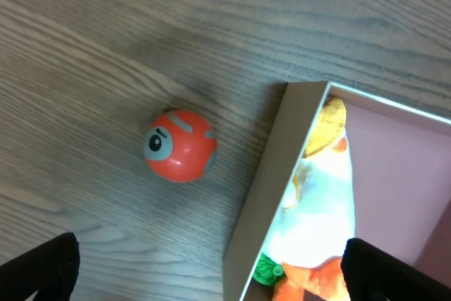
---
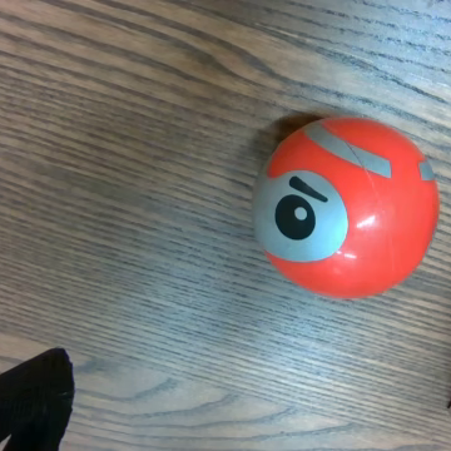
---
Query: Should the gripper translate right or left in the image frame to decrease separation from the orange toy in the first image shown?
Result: right
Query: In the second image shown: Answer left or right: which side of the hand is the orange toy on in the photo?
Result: right
